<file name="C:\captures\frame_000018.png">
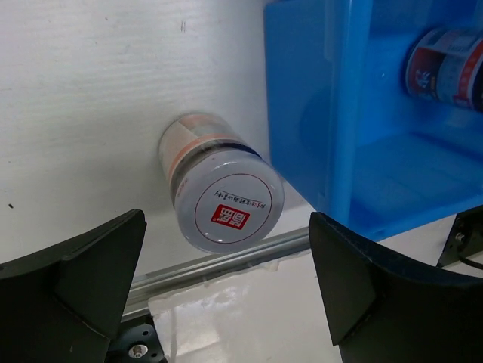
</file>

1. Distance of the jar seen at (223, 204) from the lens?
About 6.2 inches from the camera.
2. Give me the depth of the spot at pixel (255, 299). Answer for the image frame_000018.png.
13.5 inches or so.
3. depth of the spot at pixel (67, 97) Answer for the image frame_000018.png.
It's 7.7 inches away.
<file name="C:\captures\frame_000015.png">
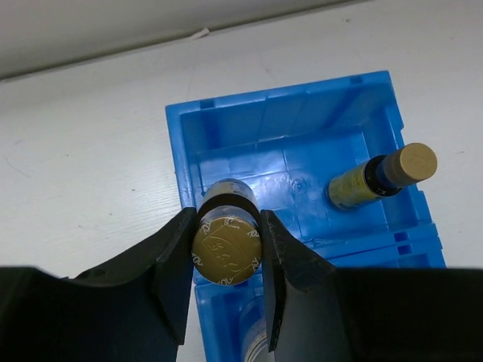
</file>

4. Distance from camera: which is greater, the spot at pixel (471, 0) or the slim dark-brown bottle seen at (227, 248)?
The spot at pixel (471, 0) is more distant.
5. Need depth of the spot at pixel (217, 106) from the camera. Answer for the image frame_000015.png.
10.8 inches.
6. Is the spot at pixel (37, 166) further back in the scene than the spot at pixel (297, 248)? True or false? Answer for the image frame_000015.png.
true
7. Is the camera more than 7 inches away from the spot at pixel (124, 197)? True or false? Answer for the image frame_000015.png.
true
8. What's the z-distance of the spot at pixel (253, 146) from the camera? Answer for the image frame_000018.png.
Estimated at 10.2 inches.
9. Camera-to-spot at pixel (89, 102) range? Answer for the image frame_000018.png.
Somewhere near 7.9 inches.
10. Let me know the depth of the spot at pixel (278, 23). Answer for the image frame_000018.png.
I'd say 7.3 inches.
